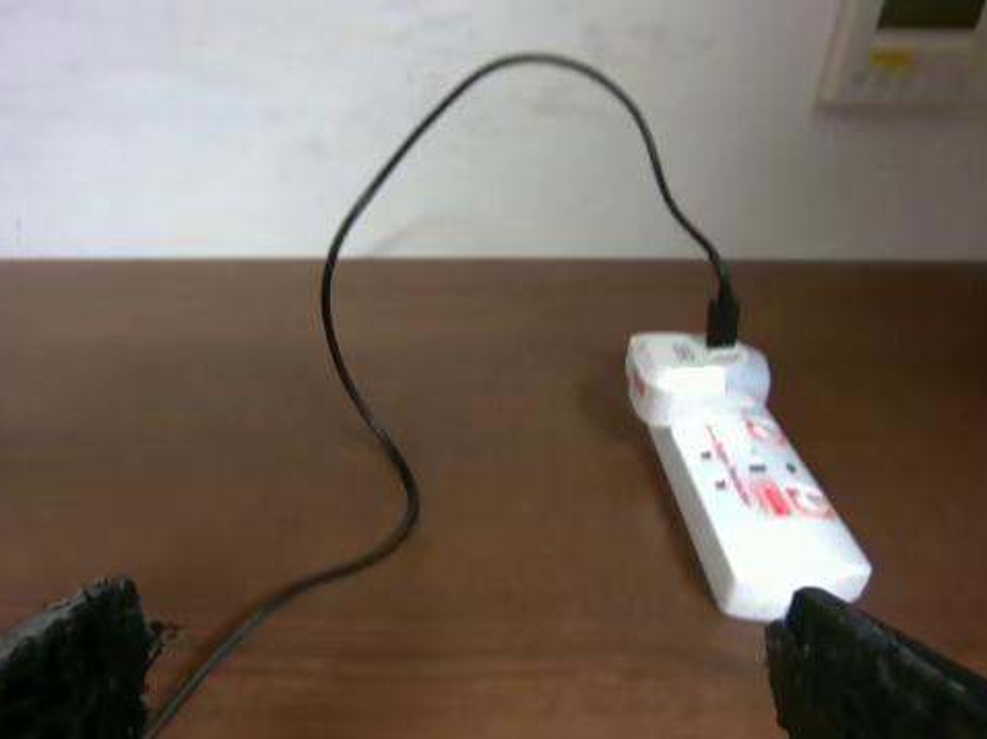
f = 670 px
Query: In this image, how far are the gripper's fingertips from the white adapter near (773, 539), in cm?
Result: 23.3
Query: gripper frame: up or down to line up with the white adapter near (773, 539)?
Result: down
